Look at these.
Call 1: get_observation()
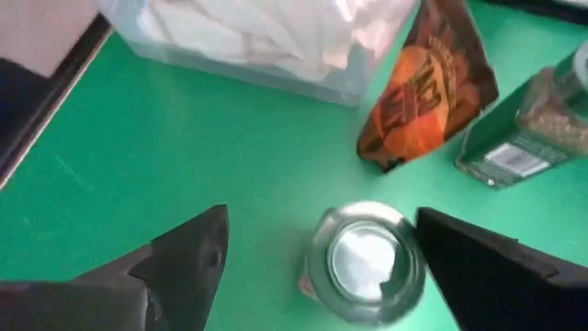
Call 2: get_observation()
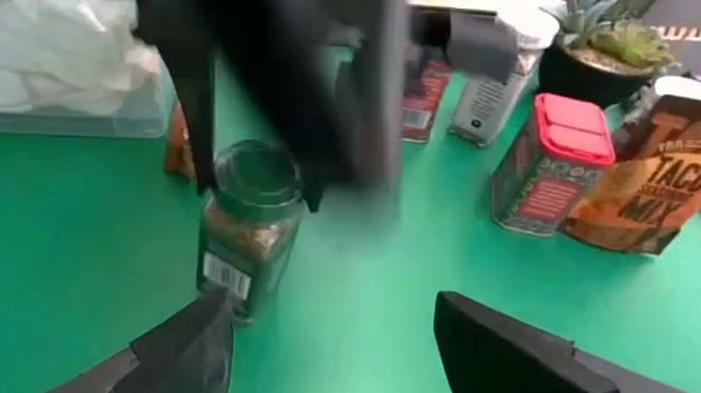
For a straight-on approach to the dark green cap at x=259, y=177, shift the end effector 0.03 metres to the left and 0.00 metres up.
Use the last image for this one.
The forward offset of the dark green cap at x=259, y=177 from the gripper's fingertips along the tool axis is 0.12 metres.
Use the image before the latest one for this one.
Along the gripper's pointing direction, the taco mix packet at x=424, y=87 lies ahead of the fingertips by 0.07 metres.
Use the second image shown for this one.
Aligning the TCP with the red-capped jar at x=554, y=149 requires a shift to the right.
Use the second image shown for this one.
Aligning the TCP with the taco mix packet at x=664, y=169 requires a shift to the right.
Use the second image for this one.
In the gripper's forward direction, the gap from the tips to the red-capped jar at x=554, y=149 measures 0.21 metres.
